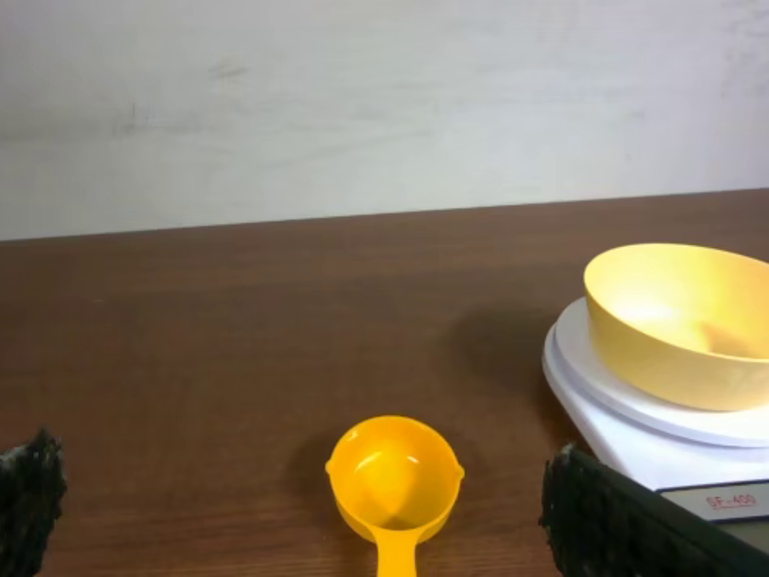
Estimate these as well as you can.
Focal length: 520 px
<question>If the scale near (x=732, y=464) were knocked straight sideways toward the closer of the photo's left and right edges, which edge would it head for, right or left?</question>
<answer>right</answer>
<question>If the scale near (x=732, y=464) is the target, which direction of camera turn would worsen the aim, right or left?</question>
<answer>left</answer>
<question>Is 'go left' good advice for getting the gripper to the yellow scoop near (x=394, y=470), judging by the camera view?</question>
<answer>no</answer>
